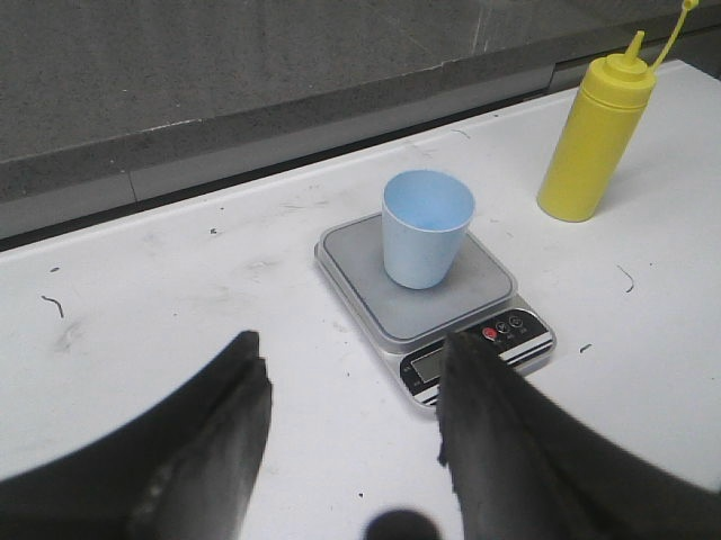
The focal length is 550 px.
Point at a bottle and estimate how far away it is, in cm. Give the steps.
Position in the image: (620, 81)
Opposite edges: (580, 86), (640, 115)
Apparent size = sqrt((640 - 580)^2 + (115 - 86)^2) = 67 px
Real size: about 6.1 cm
Distance = focal length * real size / apparent size = 550 * 6.1 / 67 = 50.1 cm
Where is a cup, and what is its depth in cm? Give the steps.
Position in the image: (429, 207)
Opposite edges: (428, 170), (428, 287)
Apparent size = 287 - 170 = 117 px
Real size: about 9.8 cm
Distance = focal length * real size / apparent size = 550 * 9.8 / 117 = 46.1 cm
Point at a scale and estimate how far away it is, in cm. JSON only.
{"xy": [407, 323], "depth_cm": 45.2}
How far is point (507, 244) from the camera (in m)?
0.573
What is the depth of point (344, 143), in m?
0.668
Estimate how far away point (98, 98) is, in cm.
55.4
